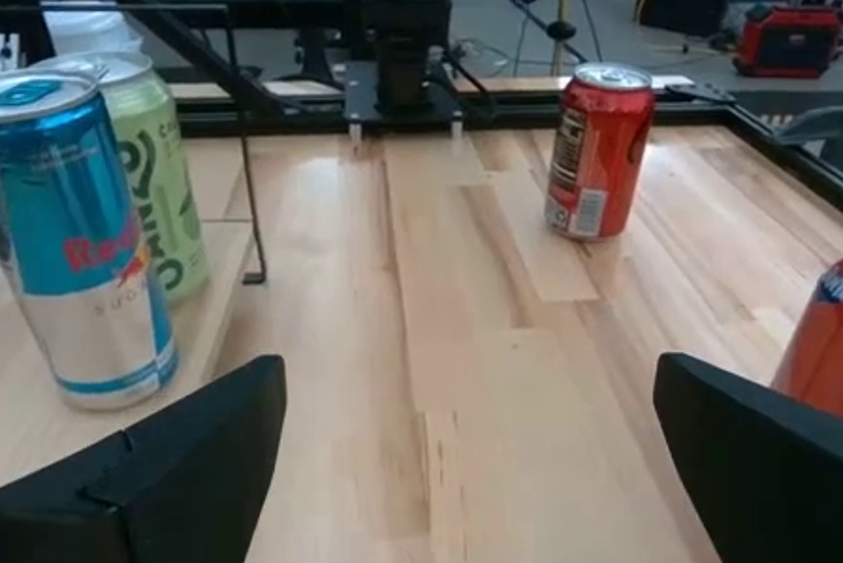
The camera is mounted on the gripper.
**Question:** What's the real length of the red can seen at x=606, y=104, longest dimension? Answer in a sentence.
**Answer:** My estimate is 126 mm.

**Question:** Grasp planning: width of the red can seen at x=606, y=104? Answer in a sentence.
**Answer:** I'd say 61 mm.

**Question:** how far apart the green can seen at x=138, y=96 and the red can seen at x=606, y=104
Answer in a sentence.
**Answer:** It's about 292 mm.

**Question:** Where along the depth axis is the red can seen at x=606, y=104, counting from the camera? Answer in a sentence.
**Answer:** I'd estimate 413 mm.

